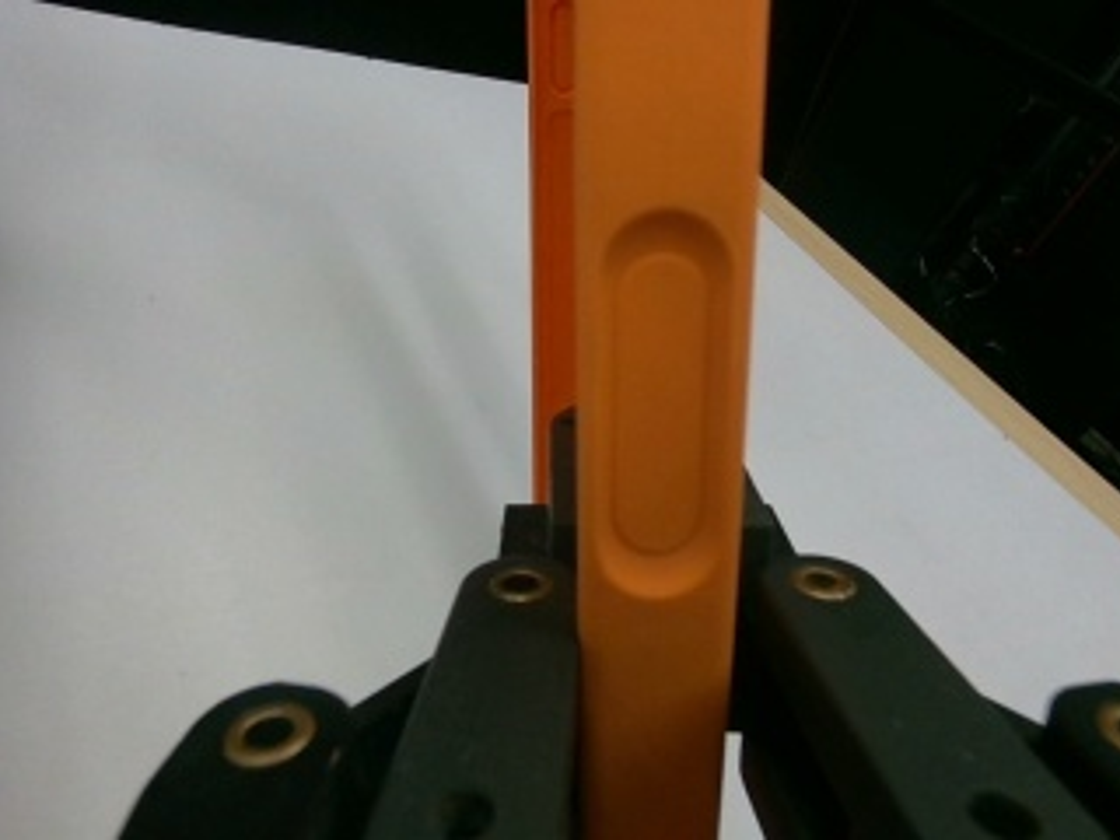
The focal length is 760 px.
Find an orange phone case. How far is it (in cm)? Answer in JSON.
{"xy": [666, 113], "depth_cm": 5.2}
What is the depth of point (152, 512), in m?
0.218
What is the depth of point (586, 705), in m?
0.068
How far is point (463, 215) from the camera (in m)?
0.406
